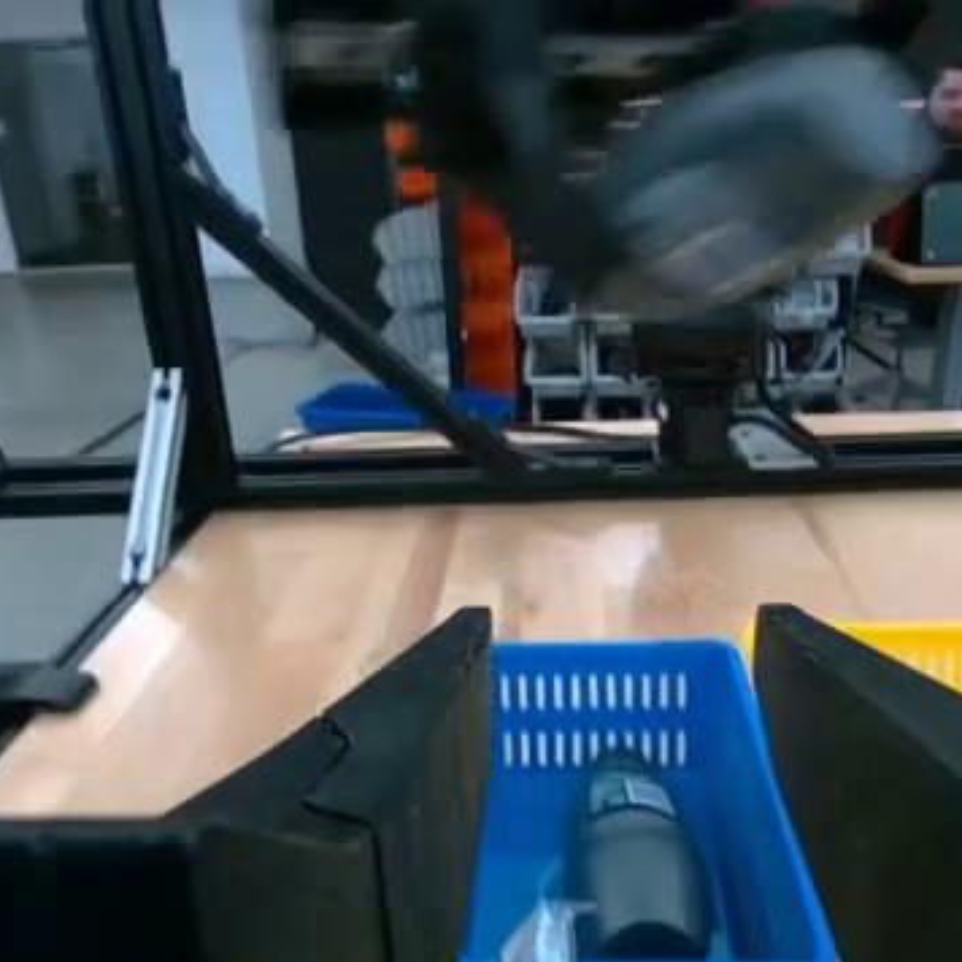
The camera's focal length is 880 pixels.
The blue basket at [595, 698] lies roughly 9.9 inches from the fingertips.
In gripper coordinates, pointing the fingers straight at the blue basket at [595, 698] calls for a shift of 0.5 inches right and 5.7 inches down.
